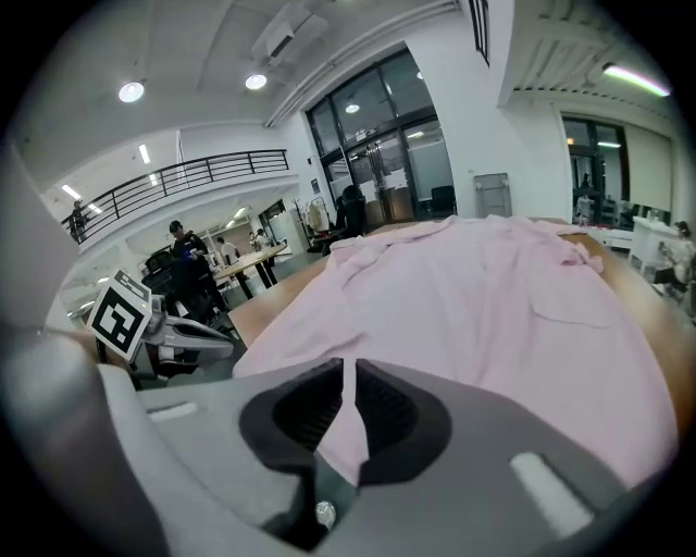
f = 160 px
[INFO] nearer of the surface at (402, 157) and the surface at (207, 280): The surface at (207, 280).
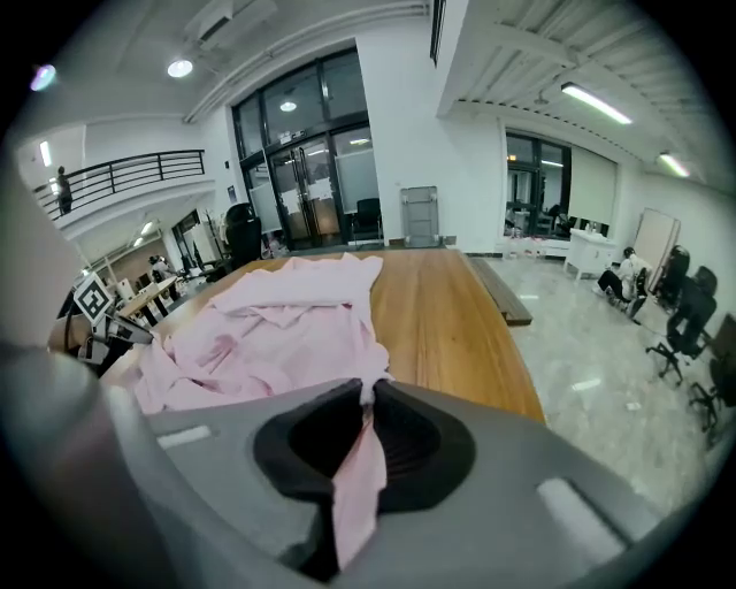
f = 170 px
[INFO] nearer of the pink cloth located at (276, 321) and the surface at (225, 182): The pink cloth located at (276, 321).
